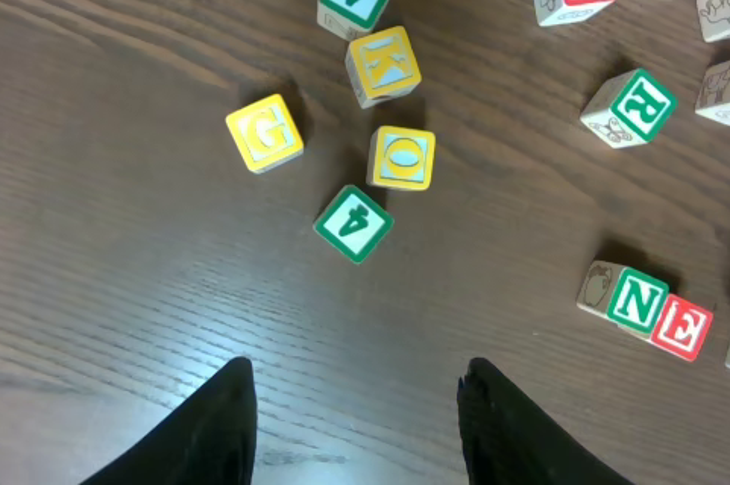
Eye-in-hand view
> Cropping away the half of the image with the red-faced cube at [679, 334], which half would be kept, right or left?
Left
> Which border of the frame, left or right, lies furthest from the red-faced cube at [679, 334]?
Left
